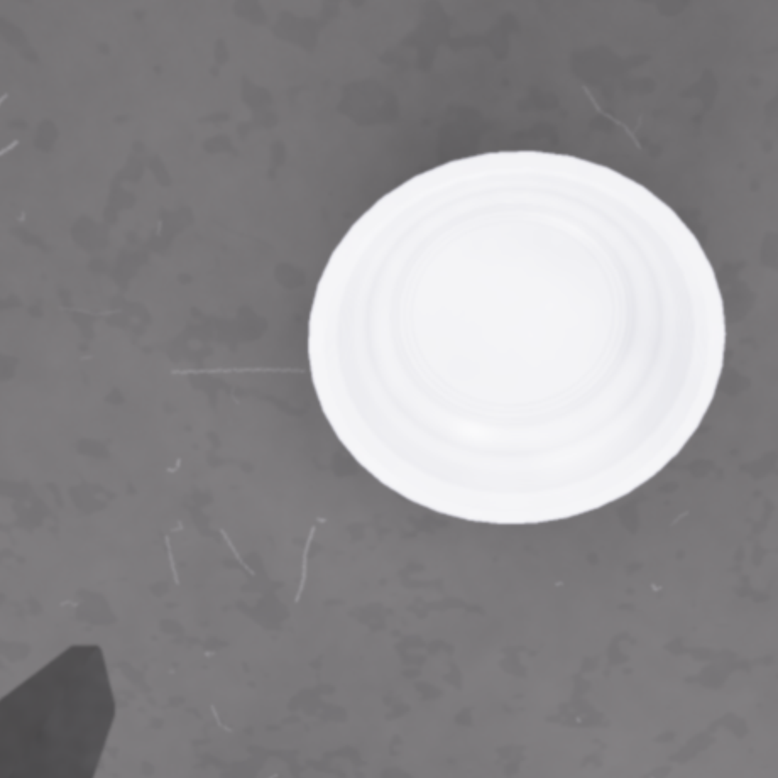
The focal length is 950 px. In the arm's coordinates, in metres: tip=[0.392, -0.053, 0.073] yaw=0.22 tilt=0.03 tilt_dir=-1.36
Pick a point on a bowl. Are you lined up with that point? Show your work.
Bowl: pixel (516, 337)
Where the gripper would land: (476, 320)
Gap right in the image ≈ 0.009 m
Gap up in the image ≈ -0.004 m
Image right, in the arm's axes = (cos(yaw), sin(yaw)) = (cos(0.22), sin(0.22)) = (0.976, 0.218)
Image up, in the arm's axes = (-sin(yaw), cos(yaw)) = (-0.218, 0.976)
Move = gap right · image right + gap up · image up = 0.009 · (0.976, 0.218) + (-0.004) · (-0.218, 0.976) = (0.010, -0.002) m
New position = tip + move = (0.392, -0.053) + (0.010, -0.002) = (0.402, -0.055) m
Distance to move = √(0.010² + (-0.002)²) = 0.010 m
Lined up (within 0.02 m)? 0.010 < 0.02, so yes
